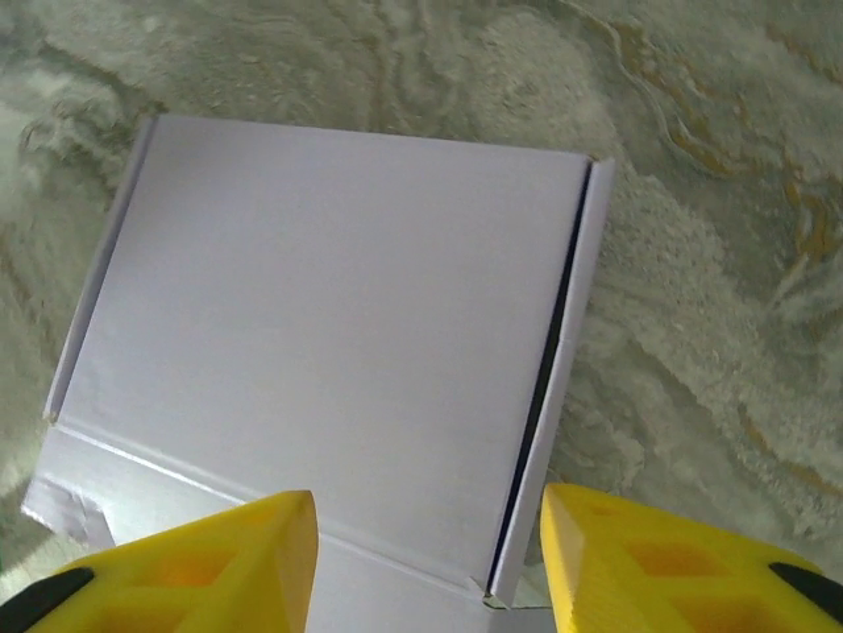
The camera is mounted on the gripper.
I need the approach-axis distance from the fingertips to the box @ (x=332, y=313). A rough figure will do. 4 inches.
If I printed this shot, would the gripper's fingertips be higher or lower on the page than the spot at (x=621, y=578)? Higher.
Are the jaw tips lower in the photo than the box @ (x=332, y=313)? Yes.
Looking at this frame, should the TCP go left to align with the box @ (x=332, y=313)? Yes.
